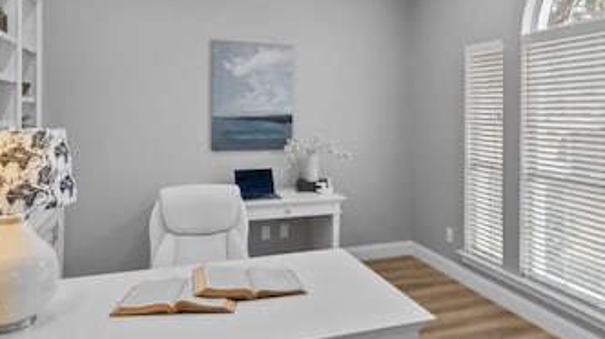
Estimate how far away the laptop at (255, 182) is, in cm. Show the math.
Edge pixels: (234, 182), (274, 182)
True span ≈ 31.5 cm
Span in pixels = 274 − 234 = 40 px
Focal length ≈ 480 px
Distance from the camera = focal length × true span ÷ span in pixels = 480 × 31.5 ÷ 40 = 378.0 cm
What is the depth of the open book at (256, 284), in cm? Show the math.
Edge pixels: (192, 284), (303, 285)
True span ≈ 38.6 cm
Span in pixels = √((303 − 192)² + (285 − 284)²) = 111 px
Distance from the camera = focal length × true span ÷ span in pixels = 480 × 38.6 ÷ 111 = 166.9 cm
